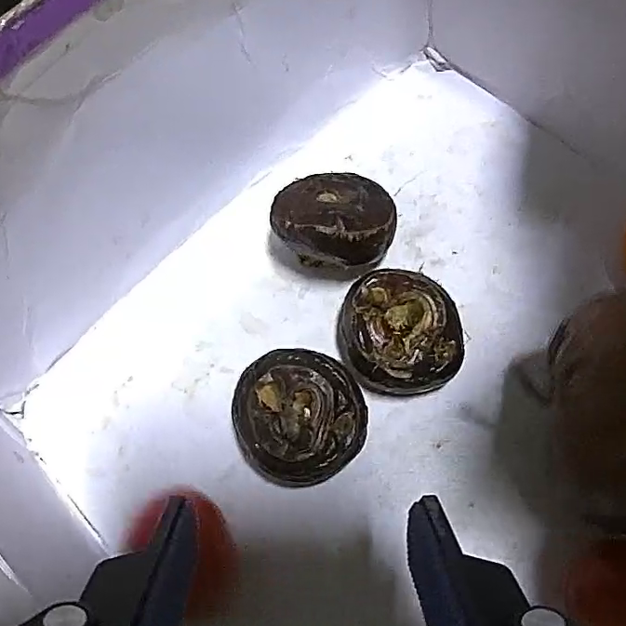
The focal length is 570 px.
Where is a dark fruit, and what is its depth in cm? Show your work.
Position in the image: (298, 406)
Endpoints: (299, 349), (299, 486)
Span in pixels = 486 - 349 = 137 px
True span ≈ 4.1 cm
Depth = focal length * true span / span in pixels = 570 * 4.1 / 137 = 17.1 cm
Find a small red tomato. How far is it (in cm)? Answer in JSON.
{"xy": [623, 592], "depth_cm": 13.4}
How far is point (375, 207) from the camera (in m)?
0.181
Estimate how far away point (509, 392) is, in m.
0.178
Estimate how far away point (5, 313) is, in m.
0.168
